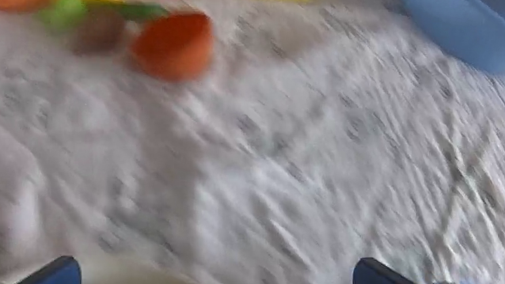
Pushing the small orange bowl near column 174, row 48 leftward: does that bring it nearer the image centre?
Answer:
no
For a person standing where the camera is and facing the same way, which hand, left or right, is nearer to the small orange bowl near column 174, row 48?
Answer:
left
